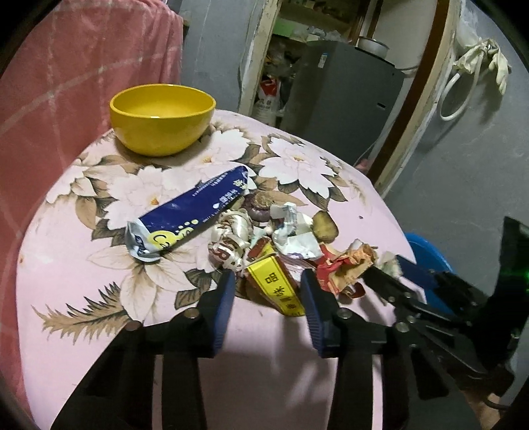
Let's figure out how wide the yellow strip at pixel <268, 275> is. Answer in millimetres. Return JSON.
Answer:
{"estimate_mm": 16}
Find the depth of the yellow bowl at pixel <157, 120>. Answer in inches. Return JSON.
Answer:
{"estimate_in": 6.1}
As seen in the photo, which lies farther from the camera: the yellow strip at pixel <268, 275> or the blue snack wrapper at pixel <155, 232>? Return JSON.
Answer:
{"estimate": "blue snack wrapper"}
